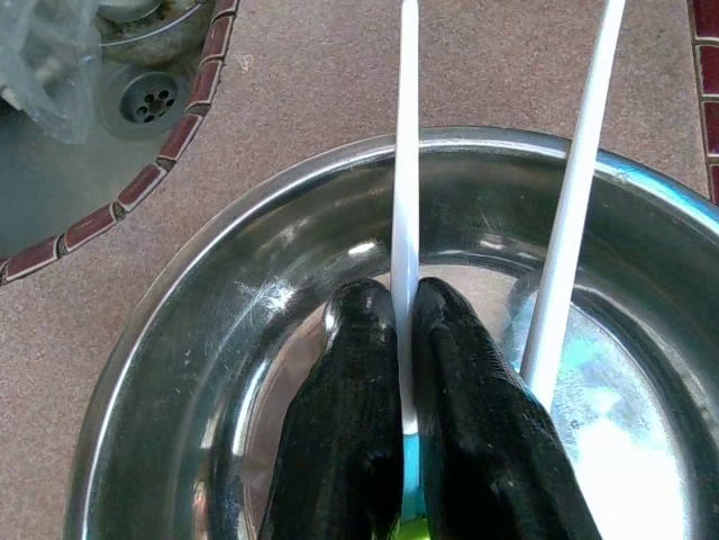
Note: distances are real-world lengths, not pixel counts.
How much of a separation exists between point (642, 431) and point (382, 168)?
0.100 meters

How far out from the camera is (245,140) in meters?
0.160

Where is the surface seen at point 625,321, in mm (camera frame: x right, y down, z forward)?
(71, 15, 121)

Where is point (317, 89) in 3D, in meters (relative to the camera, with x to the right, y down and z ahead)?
(-0.016, -0.062, 0.160)

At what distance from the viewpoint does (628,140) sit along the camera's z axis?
0.135 m

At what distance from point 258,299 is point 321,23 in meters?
0.108

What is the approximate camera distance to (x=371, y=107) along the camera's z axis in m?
0.152

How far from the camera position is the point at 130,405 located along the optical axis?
0.398 ft

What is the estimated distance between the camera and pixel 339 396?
0.205 ft

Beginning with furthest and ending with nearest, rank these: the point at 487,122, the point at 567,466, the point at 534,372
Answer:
the point at 487,122 → the point at 534,372 → the point at 567,466

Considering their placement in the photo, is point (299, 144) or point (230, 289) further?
point (299, 144)

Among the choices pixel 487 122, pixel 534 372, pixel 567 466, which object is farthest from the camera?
pixel 487 122

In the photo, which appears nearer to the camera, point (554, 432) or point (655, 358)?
point (554, 432)

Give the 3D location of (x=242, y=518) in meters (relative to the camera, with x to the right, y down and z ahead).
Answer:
(-0.034, 0.072, 0.129)

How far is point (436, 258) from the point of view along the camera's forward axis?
0.415 feet

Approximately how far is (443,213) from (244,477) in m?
0.095

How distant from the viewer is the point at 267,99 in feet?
0.537

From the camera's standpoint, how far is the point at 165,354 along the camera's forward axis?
127mm

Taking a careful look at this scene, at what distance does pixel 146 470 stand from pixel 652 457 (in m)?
0.133

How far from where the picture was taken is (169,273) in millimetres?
125

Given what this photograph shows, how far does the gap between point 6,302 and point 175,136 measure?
8.2cm

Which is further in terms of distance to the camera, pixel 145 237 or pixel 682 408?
pixel 145 237

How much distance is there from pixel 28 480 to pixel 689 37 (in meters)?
0.251
